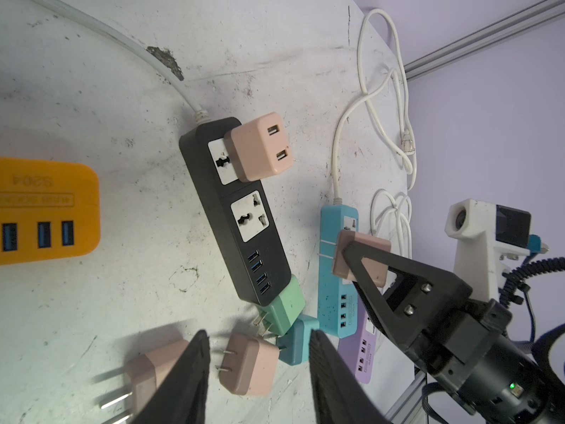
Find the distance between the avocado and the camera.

avocado not found

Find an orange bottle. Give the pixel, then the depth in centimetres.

not in this picture

Give the pixel coordinates of the black power strip.

(235, 213)

Find the blue power strip. Give the pixel, then the depth in centimetres.

(330, 293), 31.6 centimetres

is there a loose pink plug here

yes

